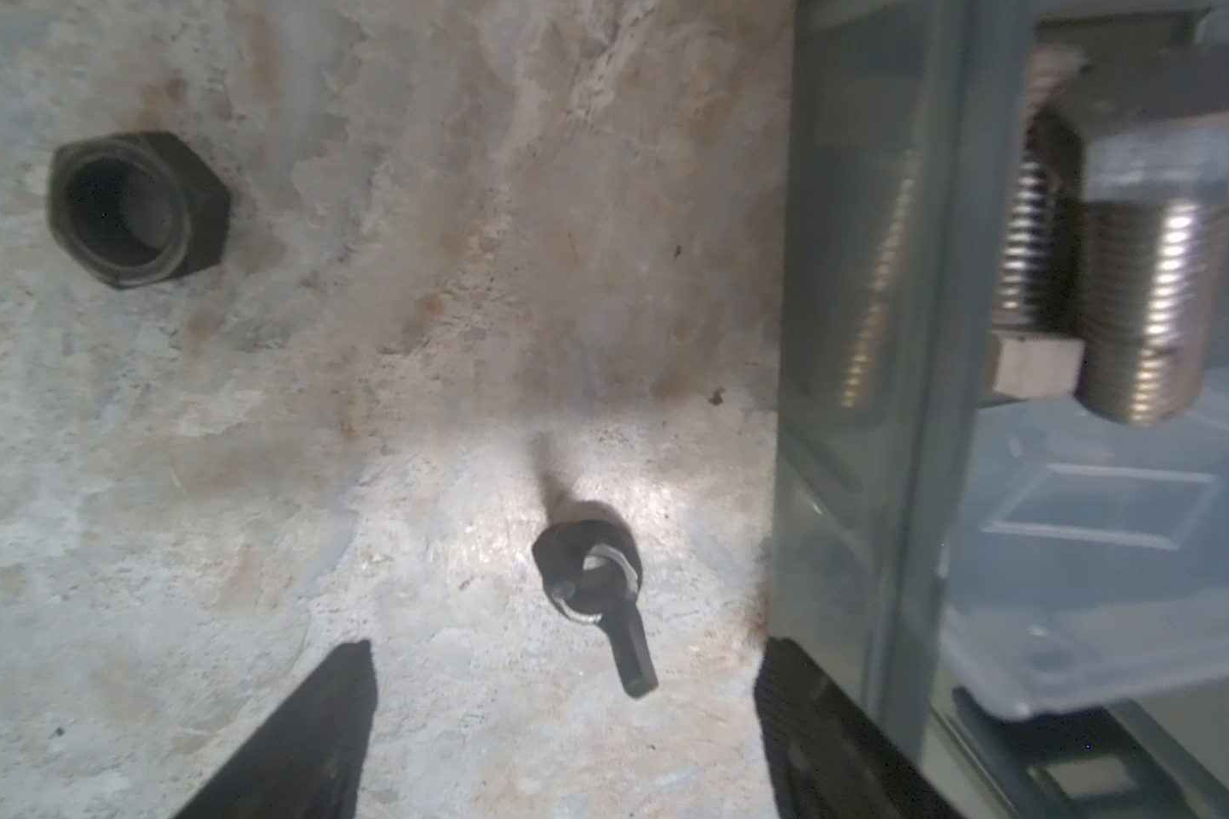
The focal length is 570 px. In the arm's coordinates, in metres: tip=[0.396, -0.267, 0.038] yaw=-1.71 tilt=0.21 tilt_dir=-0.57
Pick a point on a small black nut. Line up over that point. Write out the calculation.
Small black nut: pixel (134, 197)
Where the gripper would land: (551, 566)
Gap right in the image ≈ -0.067 m
Gap up in the image ≈ 0.070 m
Image right, in the arm's axes = (cos(yaw), sin(yaw)) = (cos(-1.71), sin(-1.71)) = (-0.139, -0.990)
Image up, in the arm's axes = (-sin(yaw), cos(yaw)) = (0.990, -0.139)
Move = gap right × image right + gap up × image up = -0.067 × (-0.139, -0.990) + 0.070 × (0.990, -0.139) = (0.079, 0.057) m
New position = tip + move = (0.396, -0.267) + (0.079, 0.057) = (0.475, -0.210) m
Length of the move = √(0.079² + 0.057²) = 0.097 m
Lined up already (within 0.02 m)? 0.097 ≥ 0.02, so no
